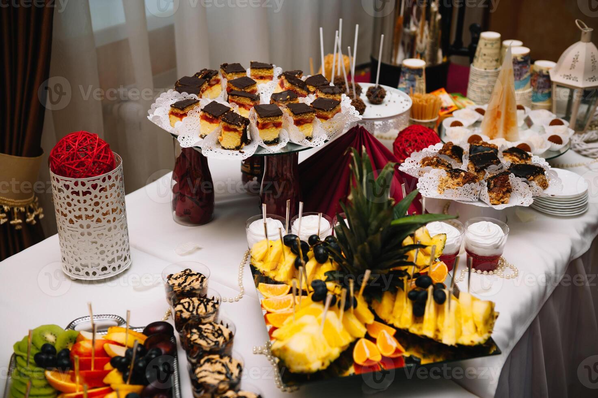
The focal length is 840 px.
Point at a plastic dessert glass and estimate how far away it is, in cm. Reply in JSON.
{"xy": [485, 242], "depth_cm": 134.0}
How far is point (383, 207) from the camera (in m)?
1.133
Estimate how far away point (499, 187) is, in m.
1.406
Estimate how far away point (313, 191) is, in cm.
152.3
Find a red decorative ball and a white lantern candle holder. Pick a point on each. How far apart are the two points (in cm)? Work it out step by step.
Red decorative ball: at (81, 156), depth ~ 127.6 cm
White lantern candle holder: at (93, 223), depth ~ 130.0 cm
Gap in the image plane ~ 10.4 cm
Depth gap = 130.0 - 127.6 = 2.4 cm
Total distance = sqrt(gap in the image plane**2 + depth gap**2) = sqrt(10.4**2 + 2.4**2) = 10.7 cm
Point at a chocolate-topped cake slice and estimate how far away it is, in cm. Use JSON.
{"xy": [269, 122], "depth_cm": 137.2}
